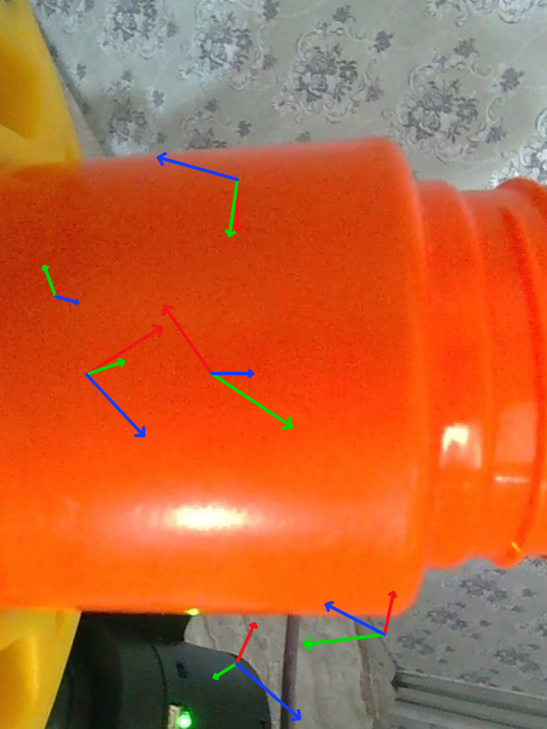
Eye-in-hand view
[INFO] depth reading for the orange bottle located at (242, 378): 4.8cm
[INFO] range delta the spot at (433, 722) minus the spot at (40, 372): 66.0cm
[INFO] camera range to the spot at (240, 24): 41.8cm
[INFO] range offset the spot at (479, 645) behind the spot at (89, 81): 13.9cm
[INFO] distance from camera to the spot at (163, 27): 44.9cm
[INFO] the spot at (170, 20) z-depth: 44.4cm
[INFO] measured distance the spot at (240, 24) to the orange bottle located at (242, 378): 44.8cm
